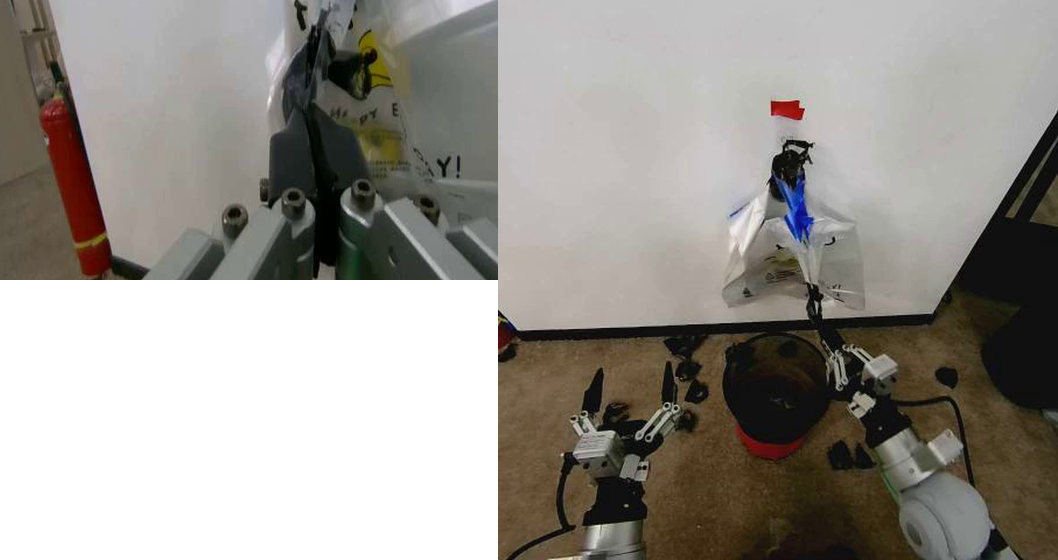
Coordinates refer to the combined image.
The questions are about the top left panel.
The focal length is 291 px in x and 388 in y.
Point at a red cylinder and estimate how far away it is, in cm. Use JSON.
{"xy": [75, 179], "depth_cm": 84.7}
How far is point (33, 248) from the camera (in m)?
1.083
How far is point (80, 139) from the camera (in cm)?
83.2
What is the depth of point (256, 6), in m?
0.483
